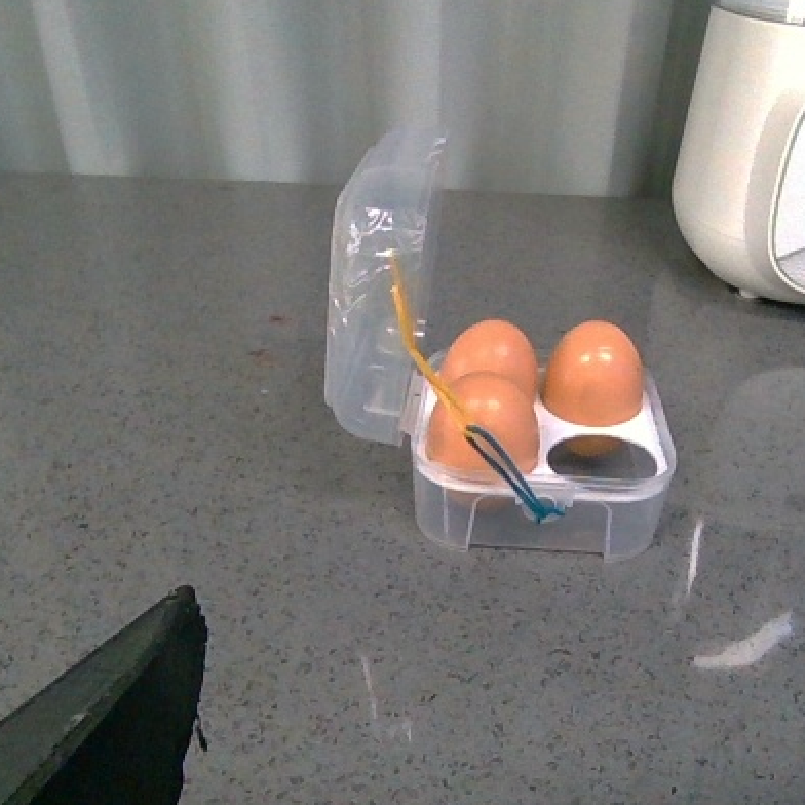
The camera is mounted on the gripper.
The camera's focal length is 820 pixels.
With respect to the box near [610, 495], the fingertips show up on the left side of the frame.
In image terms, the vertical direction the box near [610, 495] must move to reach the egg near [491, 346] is up.
